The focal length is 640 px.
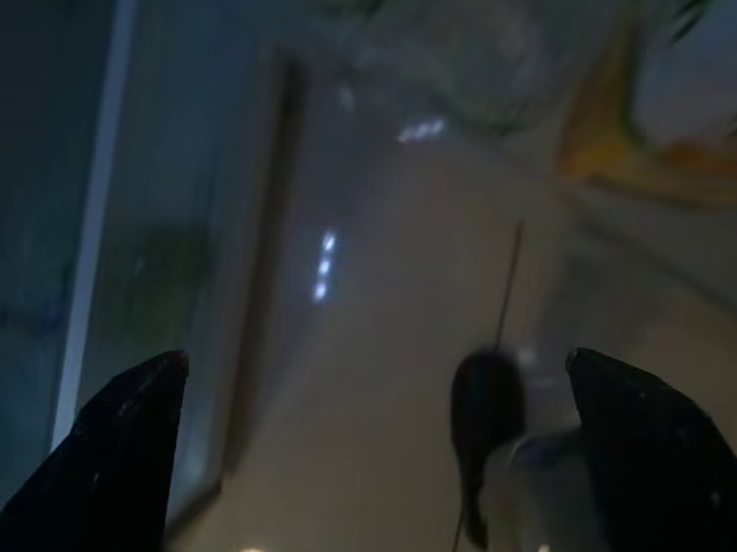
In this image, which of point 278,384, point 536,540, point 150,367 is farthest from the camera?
point 278,384

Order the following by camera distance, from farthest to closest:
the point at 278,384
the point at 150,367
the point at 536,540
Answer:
the point at 278,384, the point at 536,540, the point at 150,367

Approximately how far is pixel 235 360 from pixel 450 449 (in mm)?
228

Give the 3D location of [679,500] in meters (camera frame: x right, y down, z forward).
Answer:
(0.038, 0.028, 0.078)

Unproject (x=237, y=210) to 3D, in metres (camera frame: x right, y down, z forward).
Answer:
(-0.121, -0.060, 0.589)

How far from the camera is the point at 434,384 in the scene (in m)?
0.627

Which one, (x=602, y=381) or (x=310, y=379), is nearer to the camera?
(x=602, y=381)

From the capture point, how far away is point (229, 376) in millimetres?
608

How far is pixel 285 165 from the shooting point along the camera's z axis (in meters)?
0.591

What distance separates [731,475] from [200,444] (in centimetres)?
59.1

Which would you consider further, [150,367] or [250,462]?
[250,462]

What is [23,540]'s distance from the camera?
0.065 m

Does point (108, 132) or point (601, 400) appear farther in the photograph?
point (108, 132)

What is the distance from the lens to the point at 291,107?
1.906 feet

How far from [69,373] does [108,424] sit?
0.298 m

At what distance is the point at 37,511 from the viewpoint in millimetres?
68

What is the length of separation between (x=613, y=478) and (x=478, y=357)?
1.774 feet

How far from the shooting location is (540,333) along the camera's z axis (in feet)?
2.046

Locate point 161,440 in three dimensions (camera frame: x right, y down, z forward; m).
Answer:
(-0.030, 0.024, 0.091)

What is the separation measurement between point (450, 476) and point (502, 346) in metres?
0.139

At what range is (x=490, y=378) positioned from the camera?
0.624 meters

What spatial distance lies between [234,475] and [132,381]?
0.566m

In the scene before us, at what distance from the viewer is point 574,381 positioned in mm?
110
